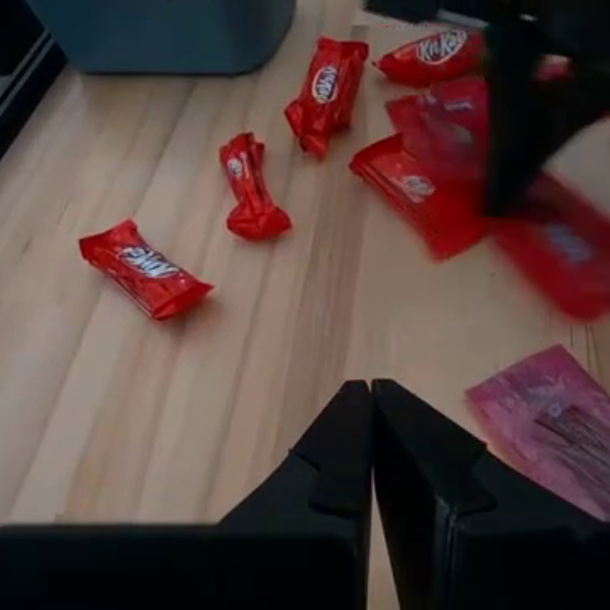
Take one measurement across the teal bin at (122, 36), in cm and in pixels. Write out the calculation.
True size ≈ 17.9 cm
Edge pixels: (53, 37), (283, 37)
Apparent size = 283 − 53 = 230 px
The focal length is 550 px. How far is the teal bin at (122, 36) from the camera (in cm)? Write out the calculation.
Depth = focal length × true size ÷ apparent size = 550 × 17.9 ÷ 230 = 42.8 cm
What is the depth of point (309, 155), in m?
0.351
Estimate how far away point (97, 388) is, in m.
0.274
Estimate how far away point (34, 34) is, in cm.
208.5
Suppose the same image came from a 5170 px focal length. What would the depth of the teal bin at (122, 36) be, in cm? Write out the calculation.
Depth = focal length × true size ÷ apparent size = 5170 × 17.9 ÷ 230 = 402.4 cm
